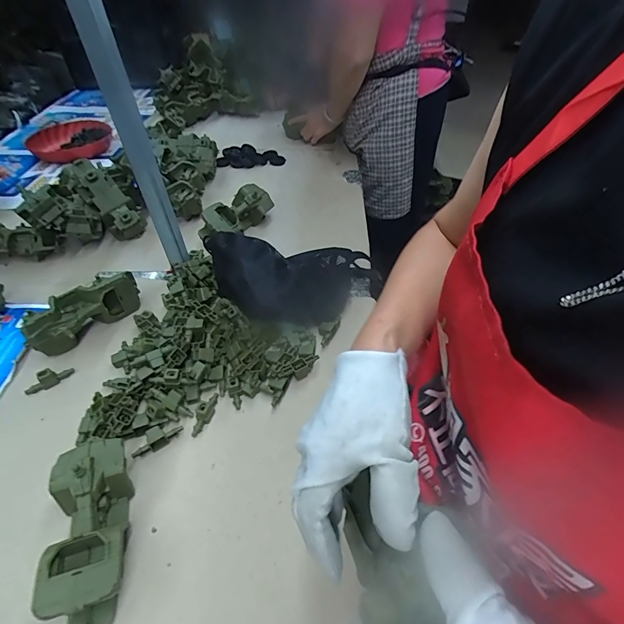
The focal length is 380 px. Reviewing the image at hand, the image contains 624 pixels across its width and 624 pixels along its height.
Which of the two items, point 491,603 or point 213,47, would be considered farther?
point 213,47

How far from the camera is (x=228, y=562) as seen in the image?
424 mm

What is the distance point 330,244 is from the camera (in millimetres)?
979

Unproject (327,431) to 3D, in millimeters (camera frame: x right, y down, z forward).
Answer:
(10, 75, 241)

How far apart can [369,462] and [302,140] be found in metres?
1.154

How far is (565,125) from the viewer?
0.182 m

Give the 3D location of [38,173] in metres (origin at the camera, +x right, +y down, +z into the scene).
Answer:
(-0.792, -0.400, 1.103)

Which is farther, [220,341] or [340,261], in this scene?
[340,261]

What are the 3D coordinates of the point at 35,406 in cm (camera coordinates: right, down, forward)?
(-40.7, 13.9, 56.1)

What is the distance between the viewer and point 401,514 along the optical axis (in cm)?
21.8

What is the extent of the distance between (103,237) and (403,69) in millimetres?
798

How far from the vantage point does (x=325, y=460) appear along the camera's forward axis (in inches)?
9.22

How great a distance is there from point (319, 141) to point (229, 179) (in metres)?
0.324

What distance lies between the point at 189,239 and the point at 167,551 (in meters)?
0.678

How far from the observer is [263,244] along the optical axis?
646 mm

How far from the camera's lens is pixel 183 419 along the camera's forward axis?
1.778 feet

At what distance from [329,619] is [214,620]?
11.7 cm

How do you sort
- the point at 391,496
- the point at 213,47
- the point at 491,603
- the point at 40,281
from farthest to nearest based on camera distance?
the point at 213,47 → the point at 40,281 → the point at 391,496 → the point at 491,603

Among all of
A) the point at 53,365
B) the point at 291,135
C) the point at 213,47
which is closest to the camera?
the point at 53,365

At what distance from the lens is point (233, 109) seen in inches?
53.18

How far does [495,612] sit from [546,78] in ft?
0.906

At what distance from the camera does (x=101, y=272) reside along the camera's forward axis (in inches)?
30.57

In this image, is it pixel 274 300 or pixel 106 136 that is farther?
pixel 106 136
